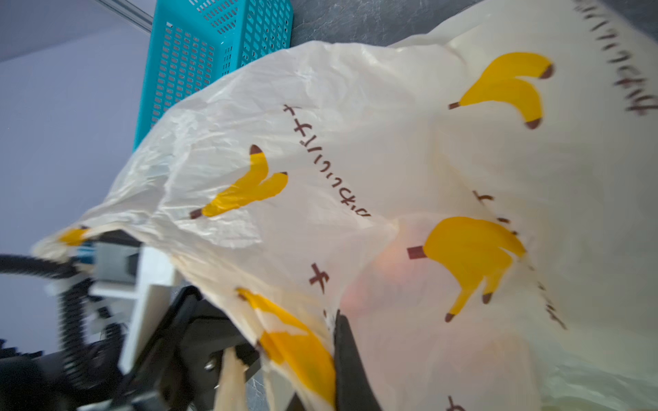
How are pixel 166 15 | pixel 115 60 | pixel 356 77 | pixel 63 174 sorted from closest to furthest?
pixel 356 77, pixel 166 15, pixel 63 174, pixel 115 60

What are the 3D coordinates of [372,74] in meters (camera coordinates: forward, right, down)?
(0.143, 0.025, -0.072)

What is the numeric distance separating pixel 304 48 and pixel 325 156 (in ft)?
0.216

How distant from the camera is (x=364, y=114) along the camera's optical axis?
0.145 m

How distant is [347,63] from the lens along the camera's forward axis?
14.3cm

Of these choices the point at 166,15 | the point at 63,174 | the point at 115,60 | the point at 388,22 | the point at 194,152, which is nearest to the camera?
the point at 194,152

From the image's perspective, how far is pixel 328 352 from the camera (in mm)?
73

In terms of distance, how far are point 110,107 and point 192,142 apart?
2.384 feet

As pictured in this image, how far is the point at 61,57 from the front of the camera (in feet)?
1.754

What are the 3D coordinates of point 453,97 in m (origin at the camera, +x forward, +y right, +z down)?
(0.144, 0.075, -0.059)

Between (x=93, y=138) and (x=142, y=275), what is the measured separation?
28.37 inches

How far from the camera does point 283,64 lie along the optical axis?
0.144m

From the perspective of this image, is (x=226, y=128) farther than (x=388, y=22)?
No

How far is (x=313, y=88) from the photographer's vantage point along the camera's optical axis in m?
0.141

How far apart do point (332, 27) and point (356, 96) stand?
23.9 cm

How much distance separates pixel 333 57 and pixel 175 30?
1.421ft

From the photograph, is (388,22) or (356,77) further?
(388,22)

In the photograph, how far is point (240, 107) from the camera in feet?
0.438

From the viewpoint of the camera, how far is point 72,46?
0.546m

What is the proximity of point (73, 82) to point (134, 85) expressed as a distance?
0.387 feet

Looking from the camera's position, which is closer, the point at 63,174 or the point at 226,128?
the point at 226,128

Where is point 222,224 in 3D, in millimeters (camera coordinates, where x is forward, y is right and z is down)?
(104, -50, 11)

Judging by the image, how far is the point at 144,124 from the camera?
383 millimetres
